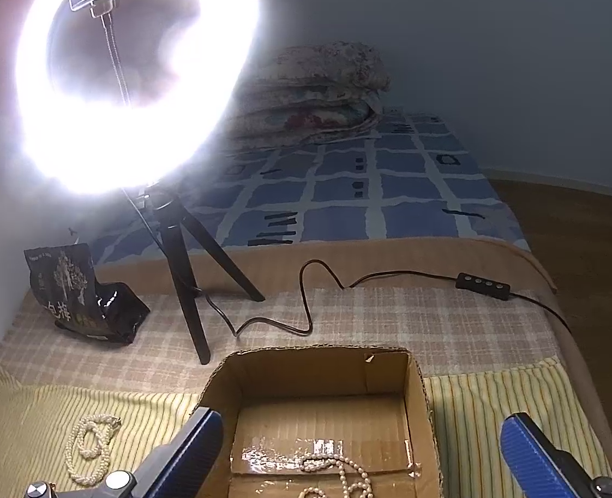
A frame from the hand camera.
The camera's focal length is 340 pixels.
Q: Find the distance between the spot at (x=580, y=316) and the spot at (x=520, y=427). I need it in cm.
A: 95.1
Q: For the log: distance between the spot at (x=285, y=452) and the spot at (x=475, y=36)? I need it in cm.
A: 159.7
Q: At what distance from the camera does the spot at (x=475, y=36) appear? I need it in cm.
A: 111.8
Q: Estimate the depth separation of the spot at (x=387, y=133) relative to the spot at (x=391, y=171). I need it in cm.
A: 29.5
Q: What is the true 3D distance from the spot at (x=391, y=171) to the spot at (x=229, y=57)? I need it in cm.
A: 61.4
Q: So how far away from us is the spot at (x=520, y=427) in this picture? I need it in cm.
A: 7.7
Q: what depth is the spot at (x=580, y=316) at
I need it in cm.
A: 70.5
